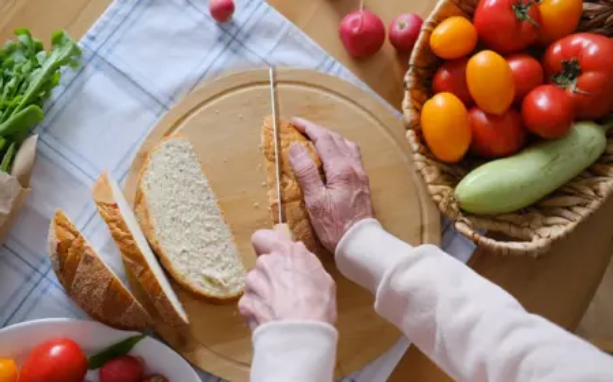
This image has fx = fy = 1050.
Input: Estimate the camera's range to the spot at (160, 197). Tell me briefly.
Output: That's 1.22 m.
Input: How far is the bread knife at (275, 137) located from the orange tomato at (446, 127)? Tell me briefly.
Output: About 0.20 m apart.
Input: Report the depth value at the red tomato at (496, 133). Tell me briefly.
Output: I'd say 1.17 m.
Input: Need depth of the orange tomato at (446, 127) from the camera. Tell me briefly.
Output: Somewhere near 1.16 m.
Input: please estimate depth for the bread knife
Tell me briefly.
Output: Depth: 1.22 m.
Input: What's the distance to the slice of bread at (187, 223) from the camera position? Tell me briefly.
Output: Depth: 1.22 m.
Input: What's the distance from my viewpoint to the white sleeve cuff at (368, 253)? Tell me briefly.
Output: Estimated at 1.11 m.
Input: Estimate depth: the spot at (583, 111). Tell me briefly.
Output: Estimated at 1.17 m.
